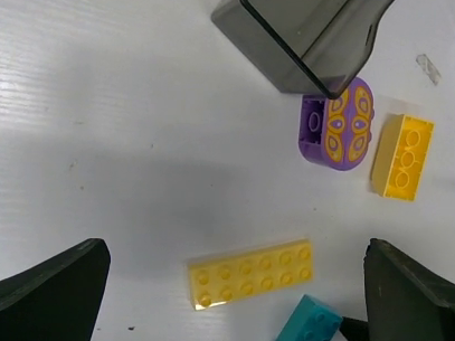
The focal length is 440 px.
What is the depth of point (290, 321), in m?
0.347
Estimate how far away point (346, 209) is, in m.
0.346
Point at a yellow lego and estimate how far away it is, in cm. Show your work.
Pixel: (230, 278)
Edges: (247, 252), (255, 295)
Size in the image = √((255 − 247)² + (295 − 252)²) = 44 px
Real size ≈ 3.3 cm
Distance = focal length × real size ÷ size in the image = 440 × 3.3 ÷ 44 = 33.0 cm
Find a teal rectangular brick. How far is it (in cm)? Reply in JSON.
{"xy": [312, 325], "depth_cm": 33.6}
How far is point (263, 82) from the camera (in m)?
0.299
